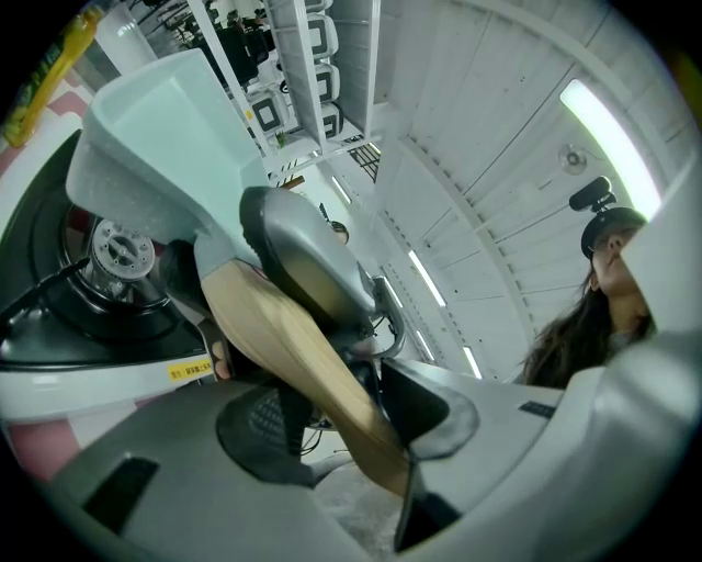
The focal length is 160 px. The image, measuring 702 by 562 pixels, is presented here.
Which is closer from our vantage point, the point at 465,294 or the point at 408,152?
the point at 408,152

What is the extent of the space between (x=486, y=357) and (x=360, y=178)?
17.632ft

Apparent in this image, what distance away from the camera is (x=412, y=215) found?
2.964 metres

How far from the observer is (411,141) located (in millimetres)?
1838

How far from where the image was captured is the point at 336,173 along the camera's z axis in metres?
5.035

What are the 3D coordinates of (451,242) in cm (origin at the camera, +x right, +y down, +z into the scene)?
(162.1, -64.2, 239.4)

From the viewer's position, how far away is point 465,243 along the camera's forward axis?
212.9 cm

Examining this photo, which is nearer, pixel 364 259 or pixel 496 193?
pixel 496 193

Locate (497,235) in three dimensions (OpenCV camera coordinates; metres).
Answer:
(1.741, -0.552, 1.553)

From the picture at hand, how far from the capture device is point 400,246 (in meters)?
3.851

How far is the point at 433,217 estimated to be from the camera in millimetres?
2477

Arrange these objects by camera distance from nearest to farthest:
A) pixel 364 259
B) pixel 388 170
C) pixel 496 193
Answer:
pixel 496 193 < pixel 388 170 < pixel 364 259

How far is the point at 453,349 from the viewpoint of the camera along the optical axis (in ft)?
12.908

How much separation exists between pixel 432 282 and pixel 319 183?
15.264 ft

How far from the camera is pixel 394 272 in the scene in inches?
211.53

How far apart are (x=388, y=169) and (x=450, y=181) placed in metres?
1.276

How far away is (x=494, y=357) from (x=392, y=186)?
3962 mm

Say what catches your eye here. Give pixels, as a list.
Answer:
- burner (120, 251)
